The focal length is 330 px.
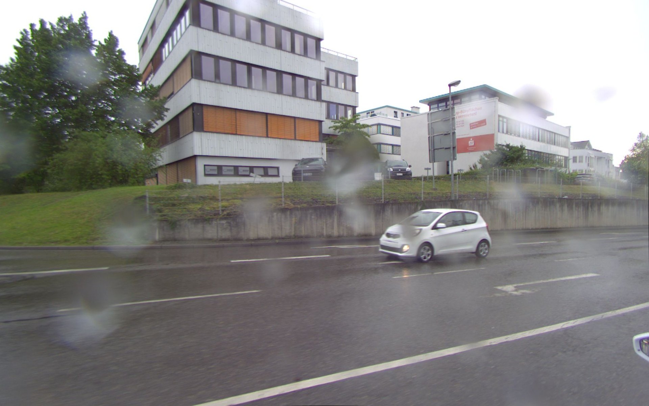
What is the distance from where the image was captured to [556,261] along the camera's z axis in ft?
30.7

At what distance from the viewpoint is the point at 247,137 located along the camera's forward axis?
2339 centimetres

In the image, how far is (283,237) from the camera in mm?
13556

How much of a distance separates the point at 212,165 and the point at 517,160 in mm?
31912

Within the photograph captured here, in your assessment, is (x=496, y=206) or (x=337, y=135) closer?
(x=496, y=206)

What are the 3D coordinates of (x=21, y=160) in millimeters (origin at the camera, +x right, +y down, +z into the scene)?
(-16886, -2403, 18415)

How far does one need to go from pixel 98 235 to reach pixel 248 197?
17.7 ft

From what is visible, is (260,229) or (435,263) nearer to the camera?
(435,263)

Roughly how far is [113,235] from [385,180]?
13168 mm

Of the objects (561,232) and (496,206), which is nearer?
(496,206)

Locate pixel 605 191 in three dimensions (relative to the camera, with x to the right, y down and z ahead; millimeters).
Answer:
(21739, -1054, 25948)

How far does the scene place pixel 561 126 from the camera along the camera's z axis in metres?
56.8

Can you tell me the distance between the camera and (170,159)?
84.5 feet

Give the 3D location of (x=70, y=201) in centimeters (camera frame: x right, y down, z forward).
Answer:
(-1062, -16, 1376)

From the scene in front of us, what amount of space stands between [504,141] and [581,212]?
45.8 ft

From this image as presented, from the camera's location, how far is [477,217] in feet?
33.5

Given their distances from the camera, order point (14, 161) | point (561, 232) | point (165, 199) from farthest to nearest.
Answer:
point (561, 232) → point (14, 161) → point (165, 199)

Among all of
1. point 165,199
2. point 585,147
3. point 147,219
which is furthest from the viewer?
point 585,147

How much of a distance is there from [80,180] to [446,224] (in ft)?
57.4

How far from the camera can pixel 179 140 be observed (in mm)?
23092

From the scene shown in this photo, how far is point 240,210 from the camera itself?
42.5 ft

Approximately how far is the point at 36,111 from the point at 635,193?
4281cm

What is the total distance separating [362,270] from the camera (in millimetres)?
15449
